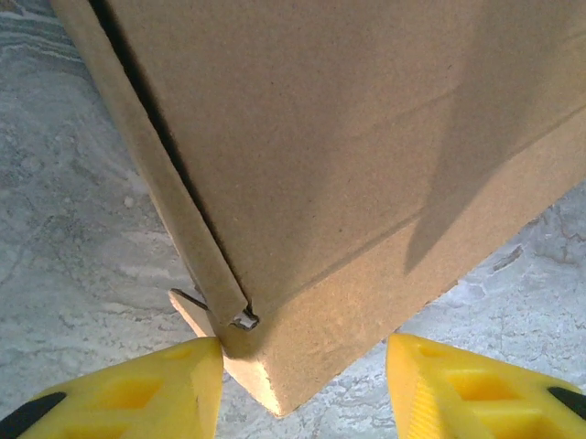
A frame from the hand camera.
Input: Depth to the box at (348,137), please. Tell me briefly.
Output: Close to 0.083 meters.
Input: Tell me the distance from the viewpoint to pixel (309,372). Tell me briefly.
Output: 0.094 meters or so.
Input: What's the distance to pixel (286,400) from the camera position? Tell me briefly.
Output: Roughly 0.095 meters from the viewpoint.
